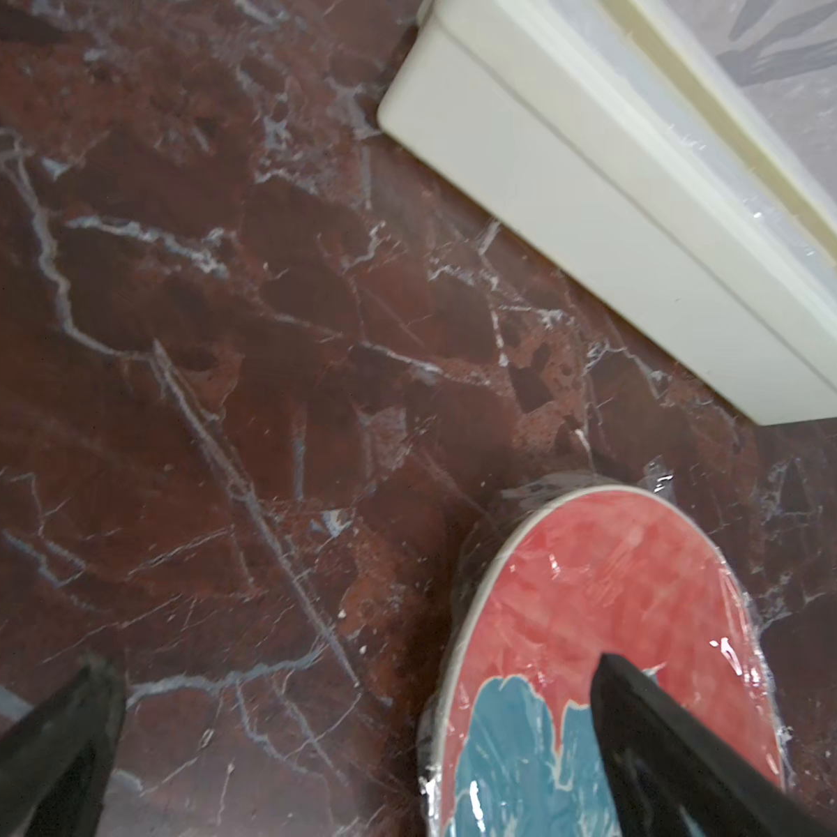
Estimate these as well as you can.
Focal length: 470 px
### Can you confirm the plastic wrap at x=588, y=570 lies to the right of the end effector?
yes

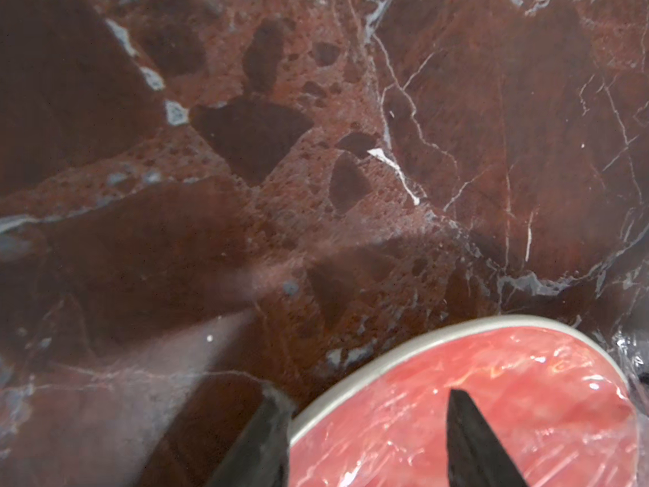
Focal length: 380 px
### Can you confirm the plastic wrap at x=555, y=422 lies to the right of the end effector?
yes

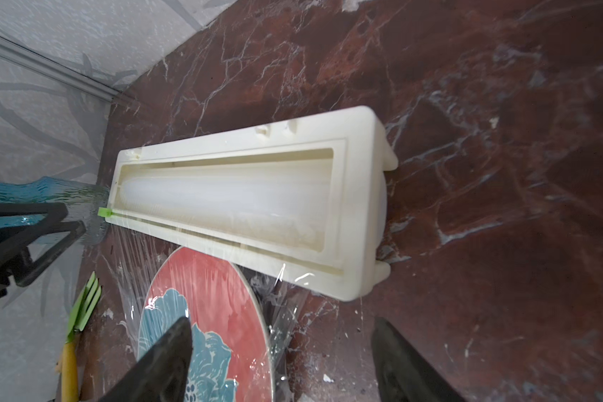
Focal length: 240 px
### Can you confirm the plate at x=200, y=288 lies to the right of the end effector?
no

